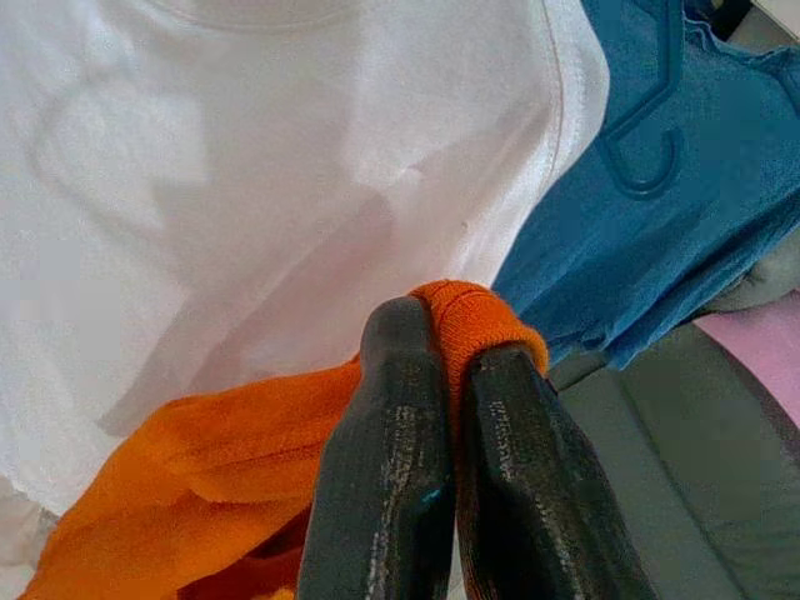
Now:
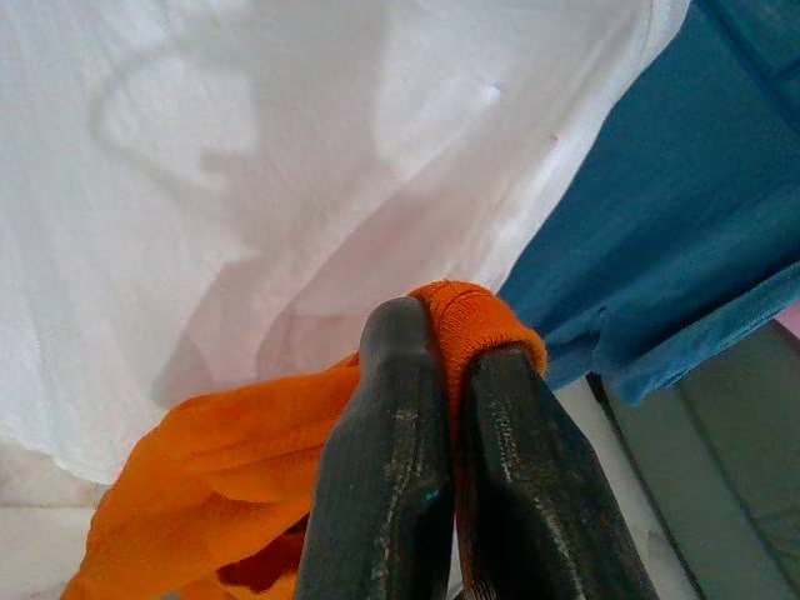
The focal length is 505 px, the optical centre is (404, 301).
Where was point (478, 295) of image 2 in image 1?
on the gripper
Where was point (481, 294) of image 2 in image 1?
on the gripper
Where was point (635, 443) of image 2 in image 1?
hidden
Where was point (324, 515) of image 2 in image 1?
on the gripper
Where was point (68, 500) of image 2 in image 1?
out of view
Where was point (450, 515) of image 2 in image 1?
on the gripper
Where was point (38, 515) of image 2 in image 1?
out of view
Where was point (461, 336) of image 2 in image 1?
on the gripper
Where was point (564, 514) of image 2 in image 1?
on the gripper
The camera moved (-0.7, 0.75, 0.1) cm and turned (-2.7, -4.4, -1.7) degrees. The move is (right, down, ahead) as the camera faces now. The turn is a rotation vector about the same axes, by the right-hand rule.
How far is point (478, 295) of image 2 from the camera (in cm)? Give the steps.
Match in image 1: it moves with the camera, so can't triangulate
Estimated depth ≈ 8.8 cm
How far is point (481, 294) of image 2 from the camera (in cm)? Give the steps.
Match in image 1: it moves with the camera, so can't triangulate
Estimated depth ≈ 8.8 cm
